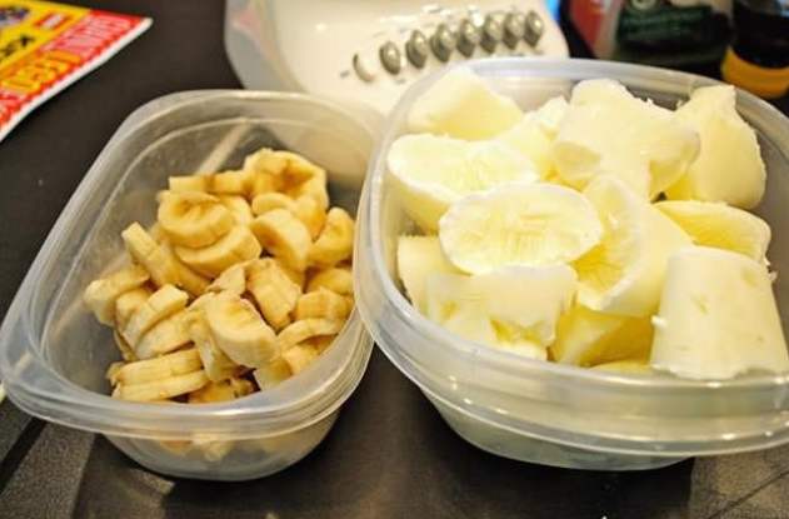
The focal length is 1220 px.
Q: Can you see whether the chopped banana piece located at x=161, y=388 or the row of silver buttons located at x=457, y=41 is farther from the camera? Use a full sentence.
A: Between the chopped banana piece located at x=161, y=388 and the row of silver buttons located at x=457, y=41, the one lying at greater depth is the row of silver buttons.
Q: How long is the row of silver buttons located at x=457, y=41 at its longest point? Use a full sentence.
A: The real-world length of the row of silver buttons located at x=457, y=41 comes to approximately 7.8 centimeters.
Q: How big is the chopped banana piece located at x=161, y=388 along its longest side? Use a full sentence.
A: Physically, the chopped banana piece located at x=161, y=388 is about 2.9 centimeters in length.
